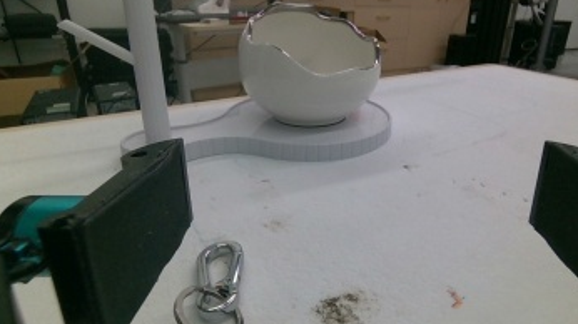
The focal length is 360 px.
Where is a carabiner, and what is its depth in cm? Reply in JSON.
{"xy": [214, 313], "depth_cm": 15.6}
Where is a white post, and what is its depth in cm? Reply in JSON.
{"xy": [156, 97], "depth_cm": 28.6}
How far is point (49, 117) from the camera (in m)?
1.23
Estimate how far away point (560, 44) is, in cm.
391.4
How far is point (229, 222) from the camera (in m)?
0.22
